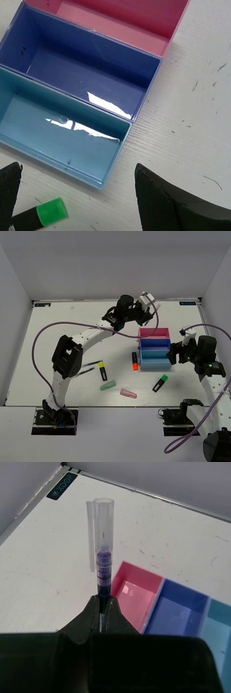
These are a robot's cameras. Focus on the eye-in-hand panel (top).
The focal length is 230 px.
the green highlighter near (37, 218) offset from gripper (L/R): Left 5.5 centimeters.
L/R of the light blue bin near (51, 131) w.r.t. gripper: Left.
forward end effector travel left to the green highlighter near (37, 218): 2.4 centimeters.
the light blue bin near (51, 131) along-axis offset from the jaw tips: 12.1 centimeters.
